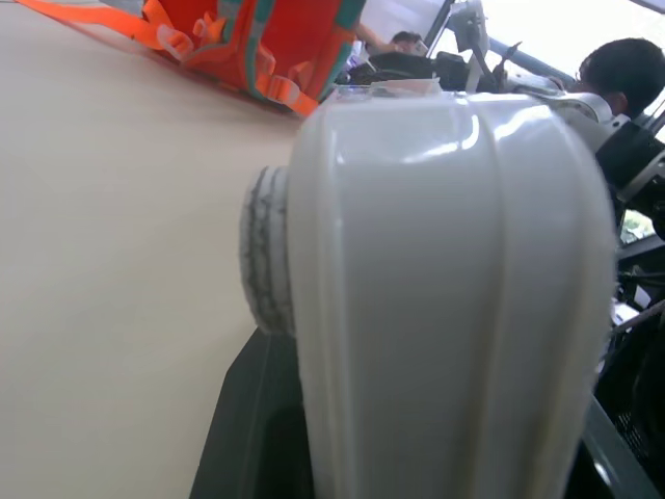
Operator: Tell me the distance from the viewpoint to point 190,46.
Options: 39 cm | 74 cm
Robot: 39 cm
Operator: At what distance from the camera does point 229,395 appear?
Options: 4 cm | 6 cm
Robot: 6 cm
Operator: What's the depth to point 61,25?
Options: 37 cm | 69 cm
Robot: 37 cm
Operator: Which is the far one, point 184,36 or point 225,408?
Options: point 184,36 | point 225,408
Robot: point 184,36
